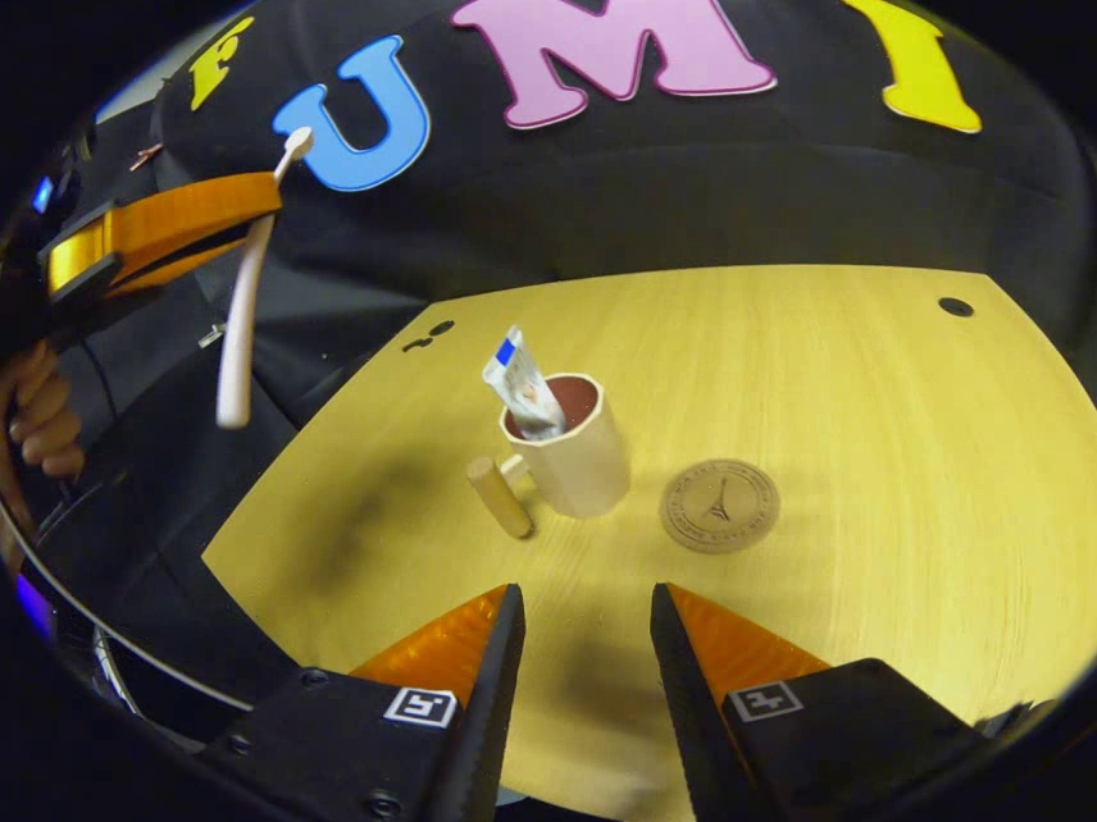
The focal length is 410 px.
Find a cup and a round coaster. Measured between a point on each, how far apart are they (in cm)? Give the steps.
Cup: pixel (578, 467), depth ≈ 27.8 cm
Round coaster: pixel (720, 502), depth ≈ 28.7 cm
Gap in the image plane ≈ 11.3 cm
Depth gap = 28.7 − 27.8 = 0.9 cm
Total distance = √(gap in the image plane² + depth gap²) = √(11.3² + 0.9²) = 11.3 cm
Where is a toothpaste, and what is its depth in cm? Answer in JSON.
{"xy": [515, 380], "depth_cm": 24.6}
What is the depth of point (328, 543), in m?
0.387
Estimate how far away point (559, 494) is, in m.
0.299
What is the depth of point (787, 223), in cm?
47.7
